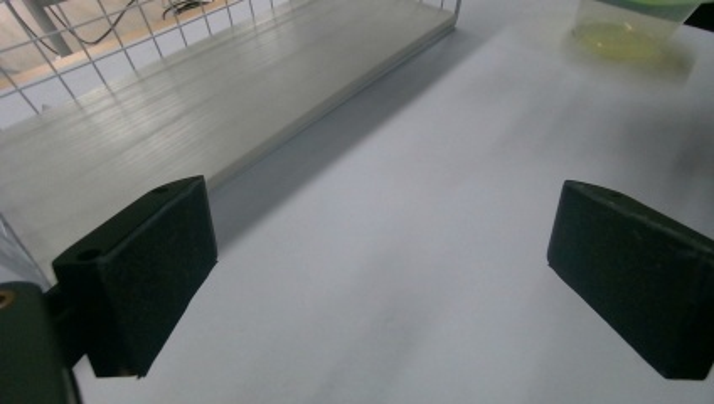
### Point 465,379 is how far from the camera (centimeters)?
16.9

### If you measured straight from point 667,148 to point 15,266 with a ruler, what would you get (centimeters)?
43.4

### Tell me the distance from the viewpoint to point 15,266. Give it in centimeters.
20.2

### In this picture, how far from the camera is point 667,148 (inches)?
10.7

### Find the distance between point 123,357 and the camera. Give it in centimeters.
6.5

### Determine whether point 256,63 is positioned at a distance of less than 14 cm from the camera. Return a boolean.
False

